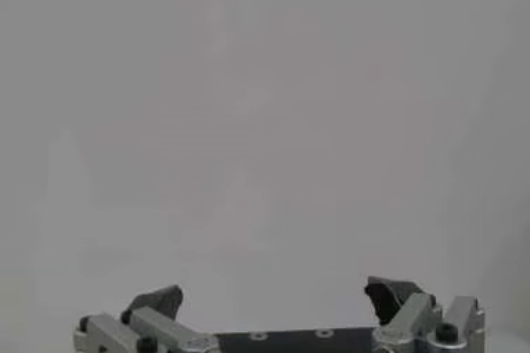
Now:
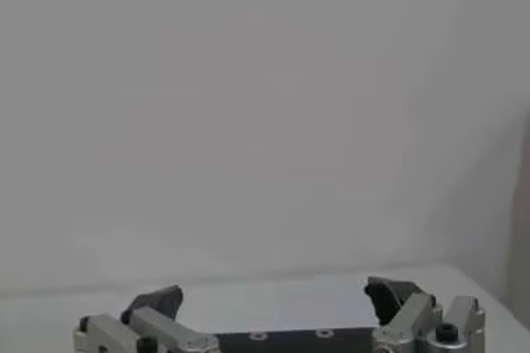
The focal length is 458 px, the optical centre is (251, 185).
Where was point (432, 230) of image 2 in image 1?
[490, 296]
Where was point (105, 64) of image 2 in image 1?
[141, 127]
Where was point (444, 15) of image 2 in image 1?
[493, 68]
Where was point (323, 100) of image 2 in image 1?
[365, 159]
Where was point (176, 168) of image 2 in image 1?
[212, 231]
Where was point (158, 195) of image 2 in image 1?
[194, 259]
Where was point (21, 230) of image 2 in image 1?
[56, 294]
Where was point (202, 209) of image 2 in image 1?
[239, 274]
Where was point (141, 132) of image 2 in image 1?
[177, 194]
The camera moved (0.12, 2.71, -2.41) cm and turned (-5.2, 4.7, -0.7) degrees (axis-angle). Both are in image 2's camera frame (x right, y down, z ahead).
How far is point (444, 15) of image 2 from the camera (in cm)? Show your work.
Same point in image 1: (493, 68)
Lens distortion: small
Corrected for the turn = (493, 68) rotated by (5.2, -4.7, 0.7) degrees = (454, 31)
Parallax in y = 31 - 15 = 16 px
Pixels from centre = 31 - 185 = -154 px
Depth = (focal length * move down - pixels from centre * move ahead) / parallax = (458 * 2.71 - (-154) * (-2.41)) / 16 = (1241.18 - 371.14) / 16 = 870.04 / 16 = 54.4 cm
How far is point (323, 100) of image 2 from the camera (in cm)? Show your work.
Same point in image 1: (365, 159)
Lens distortion: small
Corrected for the turn = (365, 159) rotated by (5.2, -4.7, 0.7) degrees = (327, 119)
Parallax in y = 119 - 100 = 19 px
Pixels from centre = 119 - 185 = -66 px
Depth = (focal length * move down - pixels from centre * move ahead) / parallax = (458 * 2.71 - (-66) * (-2.41)) / 19 = (1241.18 - 159.06) / 19 = 1082.12 / 19 = 57.0 cm
